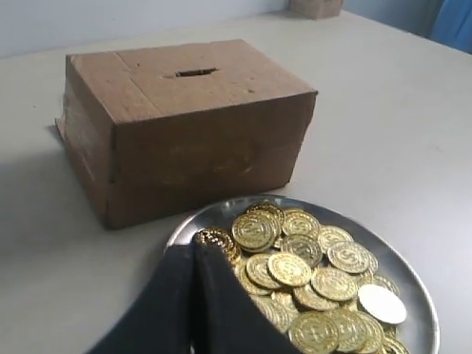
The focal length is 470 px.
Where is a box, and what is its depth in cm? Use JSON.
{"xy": [174, 128], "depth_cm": 36.5}
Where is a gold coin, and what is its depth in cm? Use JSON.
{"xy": [288, 269], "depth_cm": 37.0}
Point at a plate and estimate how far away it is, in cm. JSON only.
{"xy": [420, 333], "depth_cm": 33.3}
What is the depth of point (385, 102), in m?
0.67
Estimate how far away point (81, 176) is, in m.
0.43
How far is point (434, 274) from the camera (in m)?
0.39
